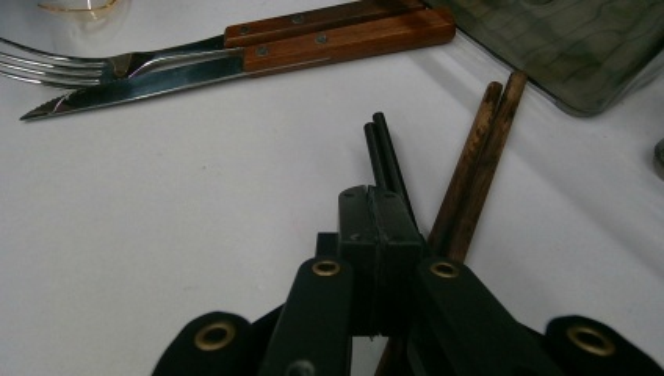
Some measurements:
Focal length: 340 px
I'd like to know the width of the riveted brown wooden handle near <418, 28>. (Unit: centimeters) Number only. 1.5
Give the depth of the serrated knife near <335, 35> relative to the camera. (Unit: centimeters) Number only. 15.5
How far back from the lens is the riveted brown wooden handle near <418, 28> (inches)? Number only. 6.0
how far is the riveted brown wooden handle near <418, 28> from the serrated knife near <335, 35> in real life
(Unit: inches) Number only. 1.5
